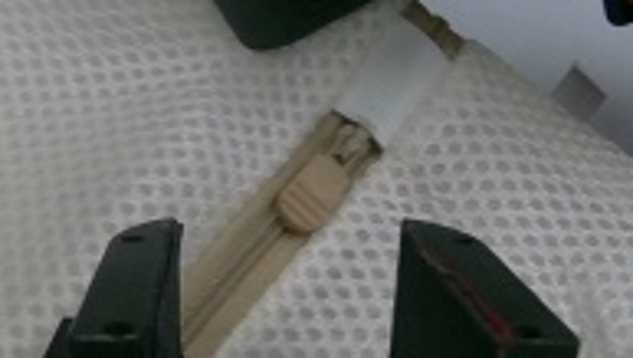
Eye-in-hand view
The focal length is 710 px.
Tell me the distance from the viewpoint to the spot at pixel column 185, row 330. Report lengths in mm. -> 139 millimetres
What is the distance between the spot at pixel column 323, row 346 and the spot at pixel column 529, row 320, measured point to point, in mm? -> 70 millimetres
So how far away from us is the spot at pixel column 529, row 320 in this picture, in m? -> 0.079 metres
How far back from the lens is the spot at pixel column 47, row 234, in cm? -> 14.2 centimetres
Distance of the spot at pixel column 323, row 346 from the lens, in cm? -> 14.3 centimetres
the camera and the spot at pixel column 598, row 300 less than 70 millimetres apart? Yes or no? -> no
